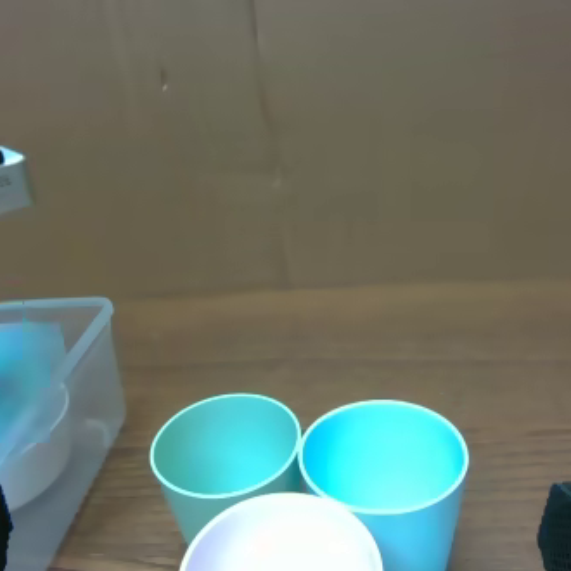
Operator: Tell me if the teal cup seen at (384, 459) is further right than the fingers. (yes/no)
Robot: Yes.
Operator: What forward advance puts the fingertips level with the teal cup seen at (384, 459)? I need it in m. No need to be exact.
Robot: 0.17m.
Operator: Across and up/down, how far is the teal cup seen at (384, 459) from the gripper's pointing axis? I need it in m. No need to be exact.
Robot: Right 0.06m, then down 0.12m.
